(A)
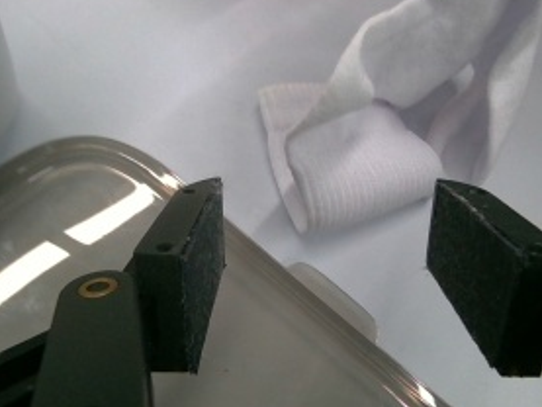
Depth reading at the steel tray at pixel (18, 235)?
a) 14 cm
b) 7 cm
a) 14 cm
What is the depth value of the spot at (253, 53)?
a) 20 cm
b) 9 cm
a) 20 cm
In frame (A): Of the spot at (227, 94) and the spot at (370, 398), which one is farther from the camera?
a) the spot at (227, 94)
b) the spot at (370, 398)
a) the spot at (227, 94)
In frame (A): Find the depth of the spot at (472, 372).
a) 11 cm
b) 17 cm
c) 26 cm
b) 17 cm
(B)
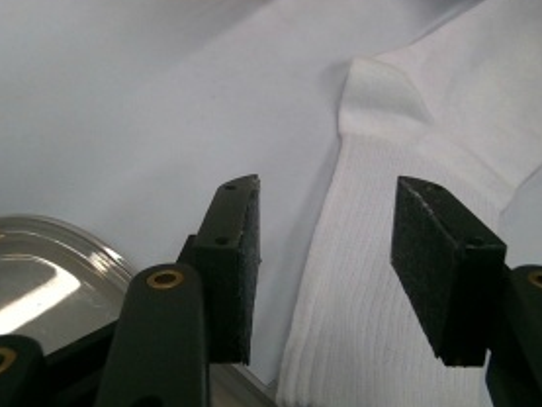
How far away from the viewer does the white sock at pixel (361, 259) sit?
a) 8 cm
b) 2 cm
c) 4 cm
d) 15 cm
d) 15 cm
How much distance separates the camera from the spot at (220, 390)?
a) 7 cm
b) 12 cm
b) 12 cm
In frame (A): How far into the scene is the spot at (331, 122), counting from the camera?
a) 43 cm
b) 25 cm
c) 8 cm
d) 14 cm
d) 14 cm
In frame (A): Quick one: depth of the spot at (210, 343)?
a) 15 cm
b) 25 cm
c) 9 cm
a) 15 cm
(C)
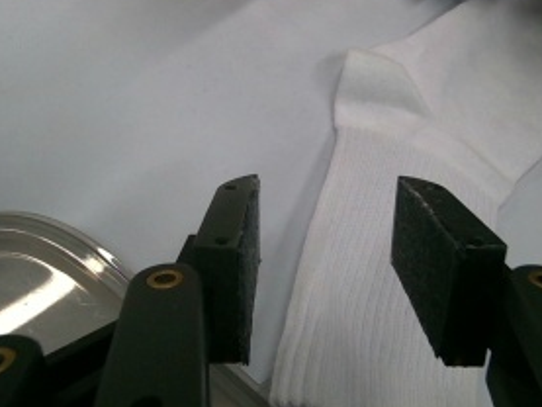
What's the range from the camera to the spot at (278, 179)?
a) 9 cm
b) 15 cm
b) 15 cm
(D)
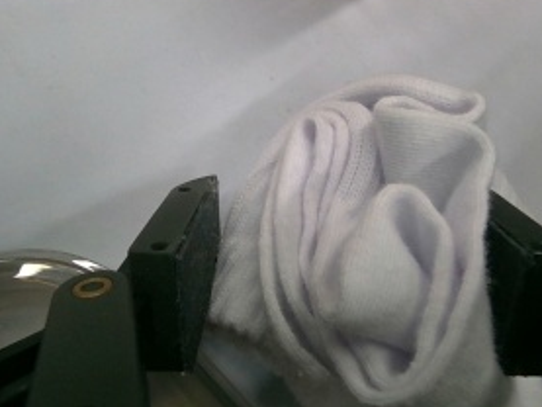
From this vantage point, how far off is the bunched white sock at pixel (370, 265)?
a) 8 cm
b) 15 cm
a) 8 cm
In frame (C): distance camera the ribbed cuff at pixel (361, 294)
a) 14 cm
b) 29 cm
a) 14 cm
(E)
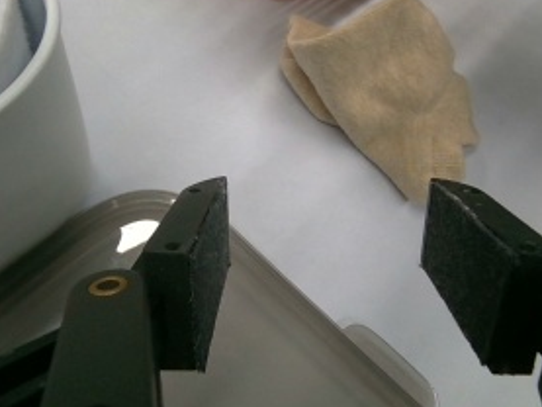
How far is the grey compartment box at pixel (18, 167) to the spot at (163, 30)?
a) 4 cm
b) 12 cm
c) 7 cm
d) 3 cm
b) 12 cm
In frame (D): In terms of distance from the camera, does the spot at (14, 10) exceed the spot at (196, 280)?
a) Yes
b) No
a) Yes
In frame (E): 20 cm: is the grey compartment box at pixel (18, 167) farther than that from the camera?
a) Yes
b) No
b) No
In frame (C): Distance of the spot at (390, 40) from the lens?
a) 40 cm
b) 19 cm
b) 19 cm
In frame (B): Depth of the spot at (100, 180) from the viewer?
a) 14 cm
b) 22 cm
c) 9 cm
a) 14 cm
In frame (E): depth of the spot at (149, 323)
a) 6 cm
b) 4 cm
a) 6 cm
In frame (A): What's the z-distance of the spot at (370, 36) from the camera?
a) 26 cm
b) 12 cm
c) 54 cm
b) 12 cm
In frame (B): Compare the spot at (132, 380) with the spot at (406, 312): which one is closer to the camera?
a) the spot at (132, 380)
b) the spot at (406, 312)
a) the spot at (132, 380)
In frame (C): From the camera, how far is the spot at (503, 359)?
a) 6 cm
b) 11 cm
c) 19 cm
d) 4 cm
a) 6 cm
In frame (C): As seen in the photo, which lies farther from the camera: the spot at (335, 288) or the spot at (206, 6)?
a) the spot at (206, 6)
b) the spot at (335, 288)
a) the spot at (206, 6)
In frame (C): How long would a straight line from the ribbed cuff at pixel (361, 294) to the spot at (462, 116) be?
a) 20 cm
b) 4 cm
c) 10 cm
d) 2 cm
c) 10 cm
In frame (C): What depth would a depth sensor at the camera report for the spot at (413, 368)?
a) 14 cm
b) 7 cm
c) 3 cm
a) 14 cm
